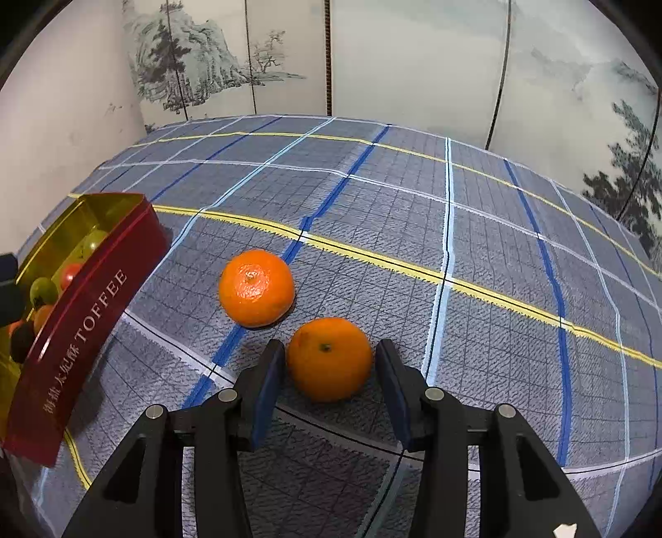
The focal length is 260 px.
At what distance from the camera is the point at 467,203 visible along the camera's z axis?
0.217 m

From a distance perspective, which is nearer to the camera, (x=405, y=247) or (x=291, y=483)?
(x=291, y=483)

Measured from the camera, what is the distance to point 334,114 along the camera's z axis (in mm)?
683

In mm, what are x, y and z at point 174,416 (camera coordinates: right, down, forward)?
(-52, 46, 65)

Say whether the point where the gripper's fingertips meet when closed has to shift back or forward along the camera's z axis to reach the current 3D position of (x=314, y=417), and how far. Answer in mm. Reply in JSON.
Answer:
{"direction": "back", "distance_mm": 23}

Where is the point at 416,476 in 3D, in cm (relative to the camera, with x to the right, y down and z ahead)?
(4.0, 8.9, 8.5)

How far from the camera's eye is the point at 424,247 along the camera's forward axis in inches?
6.87

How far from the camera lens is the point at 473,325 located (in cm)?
13.5

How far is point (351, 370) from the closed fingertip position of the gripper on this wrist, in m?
0.032

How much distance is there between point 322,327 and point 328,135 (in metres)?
0.323

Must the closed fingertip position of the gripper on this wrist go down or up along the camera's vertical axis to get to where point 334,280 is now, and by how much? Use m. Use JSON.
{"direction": "up", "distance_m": 0.037}

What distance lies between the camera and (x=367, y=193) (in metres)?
0.223

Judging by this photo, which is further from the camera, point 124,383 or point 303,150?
point 303,150

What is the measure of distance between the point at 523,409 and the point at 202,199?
31.1 cm

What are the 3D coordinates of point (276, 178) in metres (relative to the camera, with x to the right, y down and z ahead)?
(-0.054, -0.106, 0.245)

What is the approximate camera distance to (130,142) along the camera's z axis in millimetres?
1152

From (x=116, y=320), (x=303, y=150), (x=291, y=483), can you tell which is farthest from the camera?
(x=303, y=150)

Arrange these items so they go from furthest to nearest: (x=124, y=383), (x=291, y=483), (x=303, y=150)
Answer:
1. (x=303, y=150)
2. (x=124, y=383)
3. (x=291, y=483)

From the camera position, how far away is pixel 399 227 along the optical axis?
0.190 meters

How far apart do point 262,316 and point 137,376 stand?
8.9cm

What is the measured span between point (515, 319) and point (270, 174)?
26.1cm

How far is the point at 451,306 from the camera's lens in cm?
14.4

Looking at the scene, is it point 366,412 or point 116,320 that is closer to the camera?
point 366,412

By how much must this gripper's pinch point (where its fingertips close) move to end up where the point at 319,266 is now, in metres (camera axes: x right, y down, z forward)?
(-0.007, -0.046, 0.037)

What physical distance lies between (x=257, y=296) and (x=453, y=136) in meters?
0.753

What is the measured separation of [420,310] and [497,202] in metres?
0.182

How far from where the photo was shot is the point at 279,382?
9.9 cm
